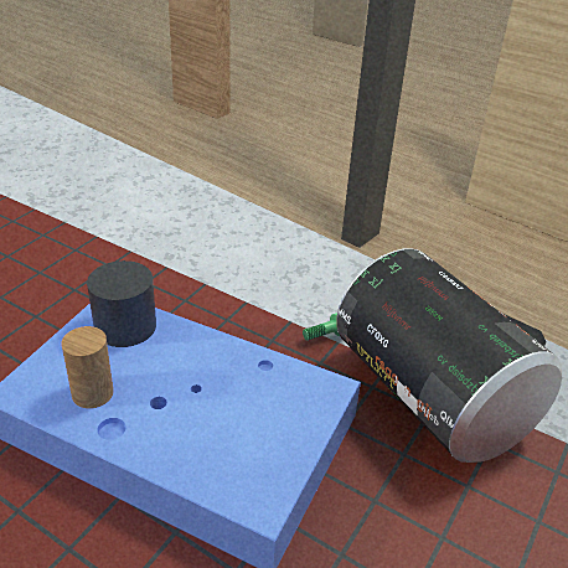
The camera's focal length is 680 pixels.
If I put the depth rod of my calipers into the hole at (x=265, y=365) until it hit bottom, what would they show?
About 0.003 metres
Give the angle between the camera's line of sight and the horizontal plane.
About 37 deg
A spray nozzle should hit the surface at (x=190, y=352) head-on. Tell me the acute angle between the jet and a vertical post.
About 0 deg
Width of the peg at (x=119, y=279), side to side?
About 0.038 metres
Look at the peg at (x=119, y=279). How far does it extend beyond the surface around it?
About 0.036 metres
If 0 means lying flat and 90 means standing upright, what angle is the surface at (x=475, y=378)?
About 40 deg
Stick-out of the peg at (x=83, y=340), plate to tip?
About 0.038 metres
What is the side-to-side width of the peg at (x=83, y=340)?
About 0.023 metres
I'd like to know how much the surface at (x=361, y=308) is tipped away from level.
About 63 deg
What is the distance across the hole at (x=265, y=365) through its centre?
About 0.009 metres
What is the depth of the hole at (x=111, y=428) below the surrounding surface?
About 0.004 metres
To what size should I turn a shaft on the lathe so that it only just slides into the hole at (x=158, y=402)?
About 0.009 metres
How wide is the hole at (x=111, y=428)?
About 0.015 metres
